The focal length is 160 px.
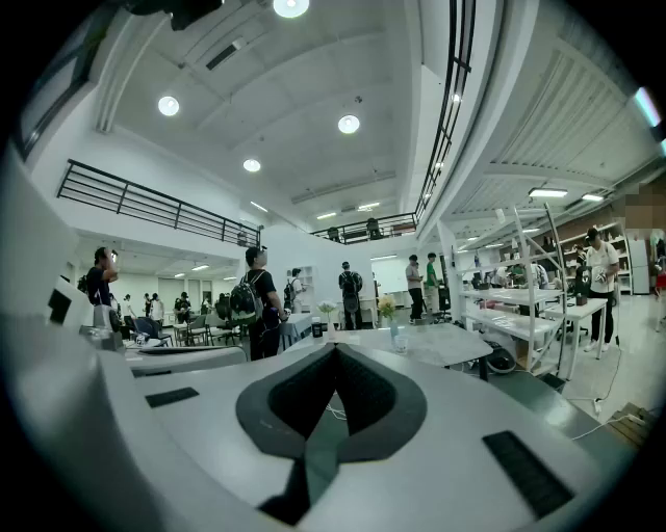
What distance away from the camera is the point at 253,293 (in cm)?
149.3

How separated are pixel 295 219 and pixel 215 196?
3531 millimetres

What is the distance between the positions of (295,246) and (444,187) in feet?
13.98

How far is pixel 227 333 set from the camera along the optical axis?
9.925 ft

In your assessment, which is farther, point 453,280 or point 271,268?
point 271,268

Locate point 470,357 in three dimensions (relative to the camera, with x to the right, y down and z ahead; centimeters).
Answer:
(57.5, 38.5, 49.4)

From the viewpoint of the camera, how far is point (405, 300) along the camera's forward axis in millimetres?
5676

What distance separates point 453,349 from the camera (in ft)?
2.06

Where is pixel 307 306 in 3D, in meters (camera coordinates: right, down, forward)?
(-0.841, 1.111, 4.481)

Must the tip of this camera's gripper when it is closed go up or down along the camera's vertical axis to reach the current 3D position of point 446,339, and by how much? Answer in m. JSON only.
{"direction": "down", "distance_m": 0.373}

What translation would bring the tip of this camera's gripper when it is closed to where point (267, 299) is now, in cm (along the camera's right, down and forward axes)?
(-75.3, 30.0, 154.4)

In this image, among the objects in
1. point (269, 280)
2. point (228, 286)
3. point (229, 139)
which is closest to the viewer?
point (269, 280)

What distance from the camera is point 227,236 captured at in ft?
13.94

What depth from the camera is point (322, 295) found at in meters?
4.49

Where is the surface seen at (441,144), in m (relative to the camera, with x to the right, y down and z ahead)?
(2.015, -2.362, 2.208)

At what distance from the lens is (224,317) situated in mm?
2962

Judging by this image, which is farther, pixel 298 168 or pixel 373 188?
pixel 373 188

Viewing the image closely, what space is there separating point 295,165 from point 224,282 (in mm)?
4781

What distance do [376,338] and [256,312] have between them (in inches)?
46.56

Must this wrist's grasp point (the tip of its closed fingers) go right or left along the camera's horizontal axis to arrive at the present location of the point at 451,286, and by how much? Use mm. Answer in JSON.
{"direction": "right", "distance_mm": 2399}

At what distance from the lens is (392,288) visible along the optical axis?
5.86m

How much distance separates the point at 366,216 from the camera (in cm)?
689.3

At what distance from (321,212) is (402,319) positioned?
19.228 ft

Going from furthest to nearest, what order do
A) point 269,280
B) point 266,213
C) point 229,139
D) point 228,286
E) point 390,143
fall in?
point 266,213
point 228,286
point 390,143
point 229,139
point 269,280

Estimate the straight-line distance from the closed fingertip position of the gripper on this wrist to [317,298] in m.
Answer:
4.49

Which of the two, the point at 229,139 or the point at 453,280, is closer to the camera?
the point at 453,280

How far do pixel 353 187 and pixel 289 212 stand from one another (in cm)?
301.1
